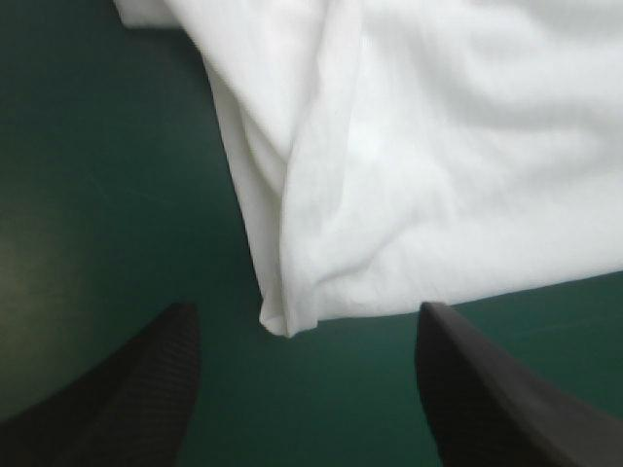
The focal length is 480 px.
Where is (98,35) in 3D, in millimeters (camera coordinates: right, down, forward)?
(-89, -75, 208)

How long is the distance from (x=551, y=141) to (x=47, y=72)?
9.34 inches

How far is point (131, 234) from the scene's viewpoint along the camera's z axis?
21.9 centimetres

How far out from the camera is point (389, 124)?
0.229 metres

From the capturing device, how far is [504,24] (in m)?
0.232

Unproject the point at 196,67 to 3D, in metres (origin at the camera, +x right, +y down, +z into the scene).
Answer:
(-0.050, -0.064, 0.216)

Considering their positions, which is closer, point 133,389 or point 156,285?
point 133,389

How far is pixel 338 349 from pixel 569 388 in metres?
0.127

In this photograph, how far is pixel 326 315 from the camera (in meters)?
0.233

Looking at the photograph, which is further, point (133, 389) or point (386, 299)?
point (386, 299)

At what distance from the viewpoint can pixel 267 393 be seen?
9.19 inches

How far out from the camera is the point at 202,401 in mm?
229

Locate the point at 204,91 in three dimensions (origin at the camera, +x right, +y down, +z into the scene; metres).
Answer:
(-0.046, -0.053, 0.218)

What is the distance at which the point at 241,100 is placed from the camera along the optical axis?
21.2cm

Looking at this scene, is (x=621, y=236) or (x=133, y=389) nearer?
(x=133, y=389)

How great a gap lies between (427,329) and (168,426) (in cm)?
5.9

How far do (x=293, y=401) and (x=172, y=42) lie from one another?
0.177 m

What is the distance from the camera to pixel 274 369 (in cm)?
23.3

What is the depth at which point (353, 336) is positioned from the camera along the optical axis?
0.781 ft

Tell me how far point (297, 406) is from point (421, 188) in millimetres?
122

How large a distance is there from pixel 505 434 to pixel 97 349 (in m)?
0.195
